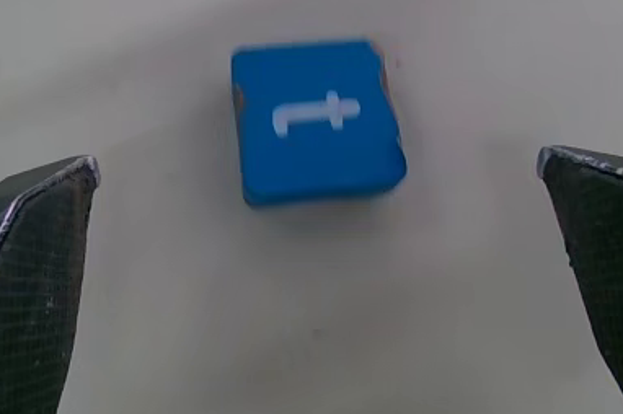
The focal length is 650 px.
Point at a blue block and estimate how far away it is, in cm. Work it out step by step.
Position in the image: (318, 131)
Edge pixels: (238, 127), (394, 113)
Size in the image = sqrt((394 - 238)^2 + (127 - 113)^2) = 157 px
Real size: about 3.0 cm
Distance from the camera = focal length * real size / size in the image = 650 * 3.0 / 157 = 12.4 cm
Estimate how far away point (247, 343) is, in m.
0.109
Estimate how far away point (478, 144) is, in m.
0.131
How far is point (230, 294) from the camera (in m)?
0.115
